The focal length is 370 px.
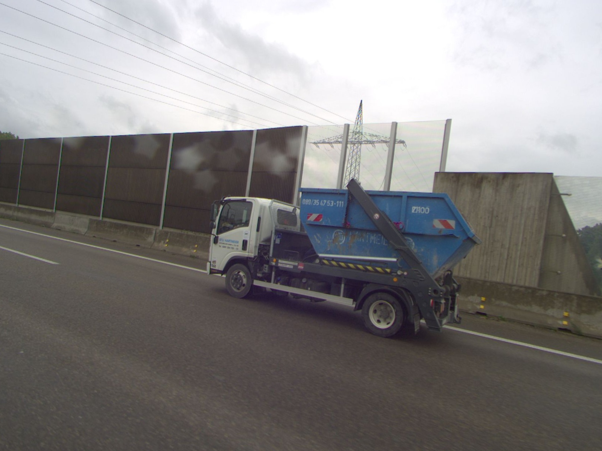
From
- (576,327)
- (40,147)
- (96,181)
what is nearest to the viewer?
(576,327)

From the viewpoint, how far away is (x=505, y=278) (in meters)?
11.7

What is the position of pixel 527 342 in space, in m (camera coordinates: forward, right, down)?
(7.64, 4.64, 2.33)

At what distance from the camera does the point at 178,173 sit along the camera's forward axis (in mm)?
20690

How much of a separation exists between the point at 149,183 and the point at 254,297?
53.8 ft

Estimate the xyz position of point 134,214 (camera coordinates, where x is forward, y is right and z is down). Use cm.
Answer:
(2239, -1010, -67)

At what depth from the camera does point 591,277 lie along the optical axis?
1086cm

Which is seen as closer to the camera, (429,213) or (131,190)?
(429,213)

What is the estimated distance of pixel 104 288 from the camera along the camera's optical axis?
23.5 ft

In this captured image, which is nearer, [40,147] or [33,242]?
[33,242]

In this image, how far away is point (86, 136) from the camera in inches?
1007

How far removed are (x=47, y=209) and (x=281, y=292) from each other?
2774 centimetres

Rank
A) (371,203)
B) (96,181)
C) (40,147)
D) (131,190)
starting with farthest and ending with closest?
(40,147) → (96,181) → (131,190) → (371,203)

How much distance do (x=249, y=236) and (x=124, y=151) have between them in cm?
1871

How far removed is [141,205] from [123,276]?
14564 millimetres

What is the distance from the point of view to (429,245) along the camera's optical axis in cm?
614

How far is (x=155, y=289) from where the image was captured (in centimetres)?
770

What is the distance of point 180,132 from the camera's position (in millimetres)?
20898

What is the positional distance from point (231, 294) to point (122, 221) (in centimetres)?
1769

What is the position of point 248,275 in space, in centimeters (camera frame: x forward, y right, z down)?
(834, -118, 109)

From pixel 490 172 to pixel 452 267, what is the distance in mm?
7549

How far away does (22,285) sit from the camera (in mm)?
6326

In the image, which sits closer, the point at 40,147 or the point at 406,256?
the point at 406,256
